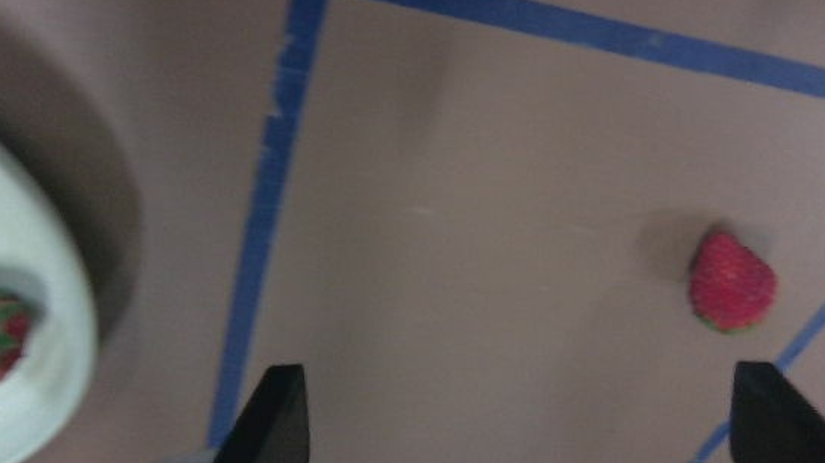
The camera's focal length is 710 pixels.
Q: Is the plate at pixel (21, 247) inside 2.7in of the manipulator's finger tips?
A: nope
